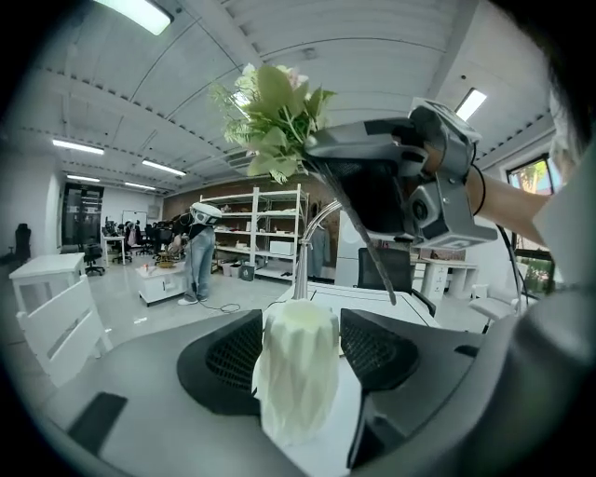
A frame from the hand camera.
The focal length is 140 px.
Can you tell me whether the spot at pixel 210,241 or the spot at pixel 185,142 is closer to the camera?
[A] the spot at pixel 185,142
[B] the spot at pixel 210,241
[B] the spot at pixel 210,241

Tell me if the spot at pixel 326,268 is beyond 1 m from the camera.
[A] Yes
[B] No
[A] Yes

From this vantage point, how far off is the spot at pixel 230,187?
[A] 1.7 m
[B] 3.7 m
[B] 3.7 m

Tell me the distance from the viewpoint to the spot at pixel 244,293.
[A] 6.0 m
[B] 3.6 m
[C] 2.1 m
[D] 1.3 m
[C] 2.1 m

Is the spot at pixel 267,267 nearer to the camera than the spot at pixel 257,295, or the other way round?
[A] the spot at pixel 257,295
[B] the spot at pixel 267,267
[A] the spot at pixel 257,295

